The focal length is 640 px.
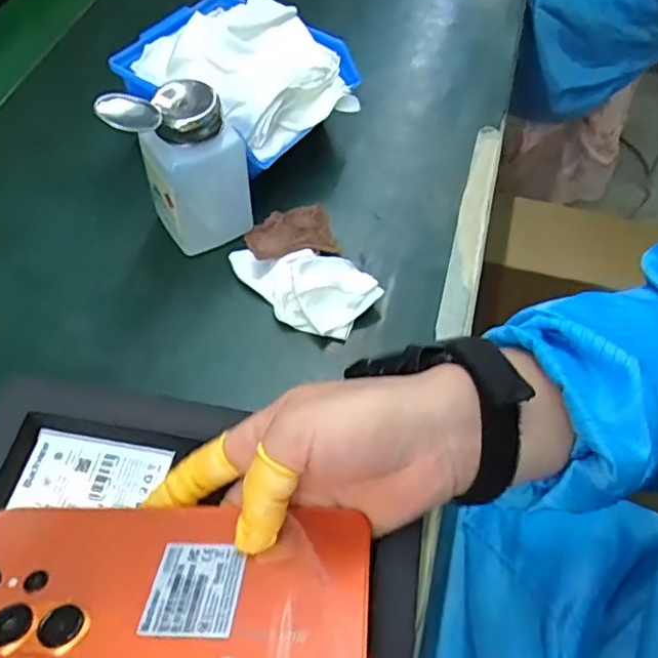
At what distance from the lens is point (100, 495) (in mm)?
326

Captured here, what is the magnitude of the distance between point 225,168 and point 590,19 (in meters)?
0.871

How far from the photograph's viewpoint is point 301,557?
10.35 inches

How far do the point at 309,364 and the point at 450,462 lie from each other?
13.8 centimetres

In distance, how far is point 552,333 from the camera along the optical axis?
0.997ft

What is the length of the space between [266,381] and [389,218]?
15.5cm

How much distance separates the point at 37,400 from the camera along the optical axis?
0.328 meters

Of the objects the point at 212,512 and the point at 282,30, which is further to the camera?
the point at 282,30

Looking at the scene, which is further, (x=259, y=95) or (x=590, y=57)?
(x=590, y=57)

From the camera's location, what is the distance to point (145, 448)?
33.8cm

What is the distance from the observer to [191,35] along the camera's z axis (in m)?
0.431

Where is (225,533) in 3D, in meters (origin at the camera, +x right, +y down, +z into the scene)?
(-0.044, 0.086, 0.276)

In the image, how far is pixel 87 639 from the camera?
242 mm

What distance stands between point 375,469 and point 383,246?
0.208 meters

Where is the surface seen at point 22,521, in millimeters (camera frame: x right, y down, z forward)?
(-137, 86, 293)

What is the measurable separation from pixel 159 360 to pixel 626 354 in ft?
0.825

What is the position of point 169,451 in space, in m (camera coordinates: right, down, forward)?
(-0.083, 0.063, 0.337)

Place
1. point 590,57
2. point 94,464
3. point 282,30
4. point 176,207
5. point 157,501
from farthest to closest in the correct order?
point 590,57, point 282,30, point 176,207, point 94,464, point 157,501

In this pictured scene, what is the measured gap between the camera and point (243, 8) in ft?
1.597

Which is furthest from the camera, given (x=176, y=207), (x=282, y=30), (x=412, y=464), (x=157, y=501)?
(x=282, y=30)

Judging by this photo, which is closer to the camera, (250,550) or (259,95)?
(250,550)

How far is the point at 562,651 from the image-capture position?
387mm

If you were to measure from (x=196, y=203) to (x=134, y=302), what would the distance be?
7.5 cm
